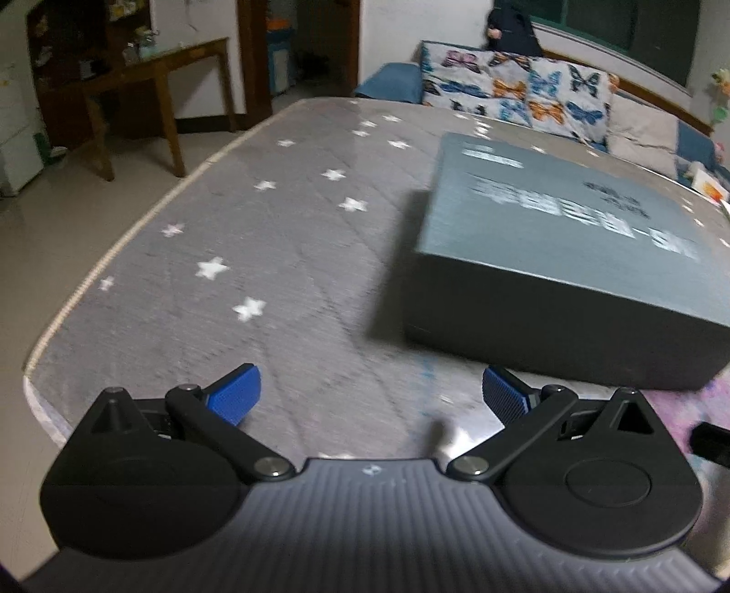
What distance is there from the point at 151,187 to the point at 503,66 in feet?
6.942

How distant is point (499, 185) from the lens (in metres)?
0.224

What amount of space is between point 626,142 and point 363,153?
1931 mm

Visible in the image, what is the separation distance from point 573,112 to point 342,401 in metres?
2.002

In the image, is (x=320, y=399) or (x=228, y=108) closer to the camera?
(x=320, y=399)

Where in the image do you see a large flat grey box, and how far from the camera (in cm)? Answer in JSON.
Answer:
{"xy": [570, 255], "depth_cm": 17.1}

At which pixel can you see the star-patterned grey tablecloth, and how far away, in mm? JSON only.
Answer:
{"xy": [273, 255], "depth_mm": 265}

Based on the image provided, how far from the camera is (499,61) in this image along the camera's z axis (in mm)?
1437

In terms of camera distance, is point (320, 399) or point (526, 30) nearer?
point (320, 399)

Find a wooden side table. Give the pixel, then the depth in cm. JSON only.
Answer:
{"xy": [168, 110], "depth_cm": 144.7}

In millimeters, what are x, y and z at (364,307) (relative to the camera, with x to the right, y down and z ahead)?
(-6, 13, 231)

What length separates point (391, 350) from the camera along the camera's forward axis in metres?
0.207

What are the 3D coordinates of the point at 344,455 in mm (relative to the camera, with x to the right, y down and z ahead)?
(-14, 86, 159)

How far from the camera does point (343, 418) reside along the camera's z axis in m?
0.174

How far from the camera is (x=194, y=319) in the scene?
0.216 m

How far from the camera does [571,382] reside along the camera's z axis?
0.619 feet

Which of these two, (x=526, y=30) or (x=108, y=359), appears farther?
(x=526, y=30)

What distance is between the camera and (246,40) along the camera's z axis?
1747mm

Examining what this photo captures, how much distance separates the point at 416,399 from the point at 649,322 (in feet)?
0.478

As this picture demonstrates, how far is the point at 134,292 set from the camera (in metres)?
0.231
